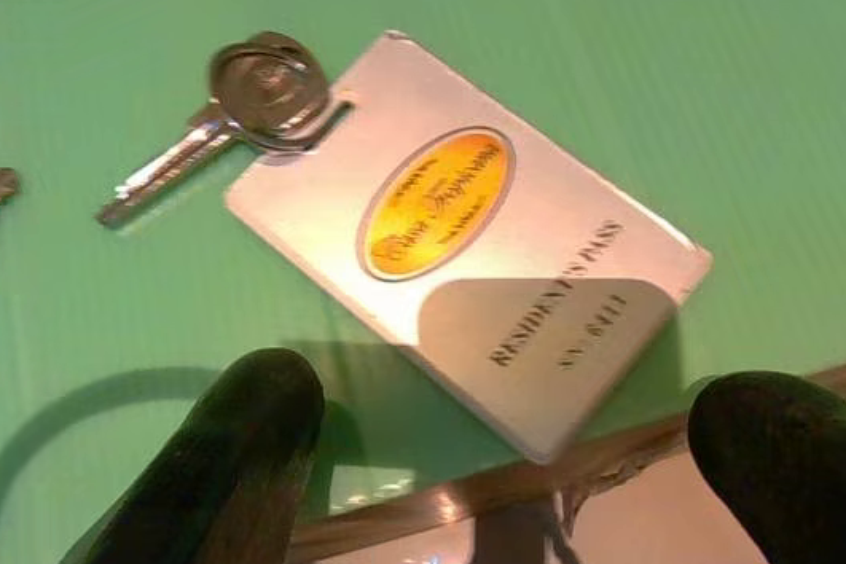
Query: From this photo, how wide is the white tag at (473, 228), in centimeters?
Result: 5.4 cm.
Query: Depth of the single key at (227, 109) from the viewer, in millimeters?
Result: 132 mm.
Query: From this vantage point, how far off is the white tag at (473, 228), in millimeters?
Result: 127 mm.
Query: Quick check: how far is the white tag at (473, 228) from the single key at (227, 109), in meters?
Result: 0.058 m.
